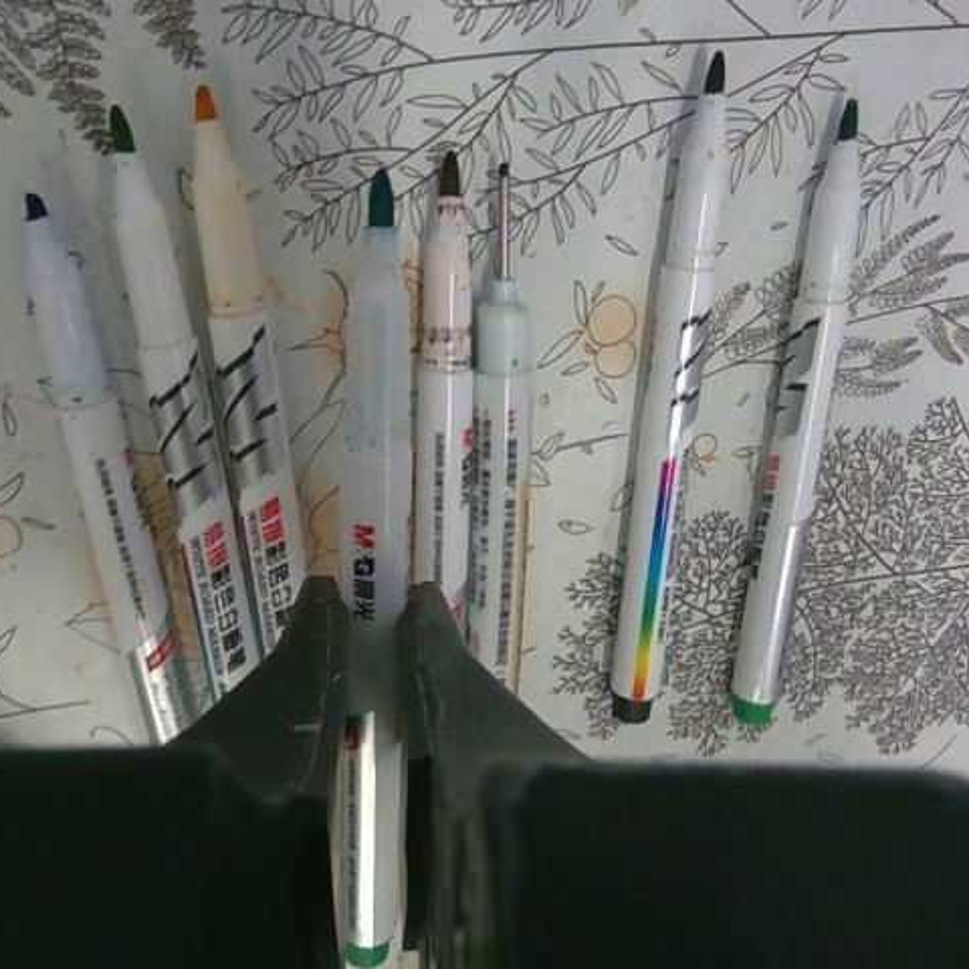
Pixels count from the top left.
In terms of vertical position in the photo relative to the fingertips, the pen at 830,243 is further up.
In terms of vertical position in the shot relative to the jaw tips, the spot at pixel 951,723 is further down.
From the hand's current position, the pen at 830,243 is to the right.
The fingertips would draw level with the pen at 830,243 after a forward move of 6 cm.
